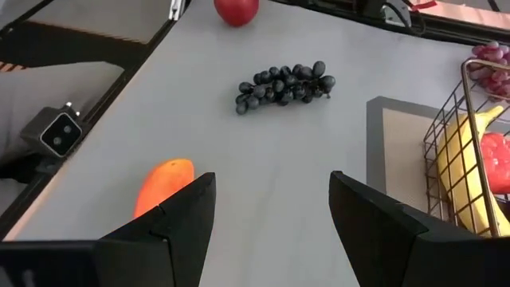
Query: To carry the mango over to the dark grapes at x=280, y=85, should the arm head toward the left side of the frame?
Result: no
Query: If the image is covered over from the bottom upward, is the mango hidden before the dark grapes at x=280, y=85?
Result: yes
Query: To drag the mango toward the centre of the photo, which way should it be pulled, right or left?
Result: right
